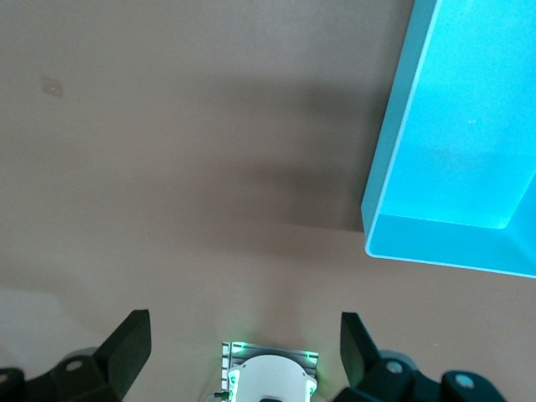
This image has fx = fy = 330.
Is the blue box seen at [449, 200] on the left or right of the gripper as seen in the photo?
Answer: right
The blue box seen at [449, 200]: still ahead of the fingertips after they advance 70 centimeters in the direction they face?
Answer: No.
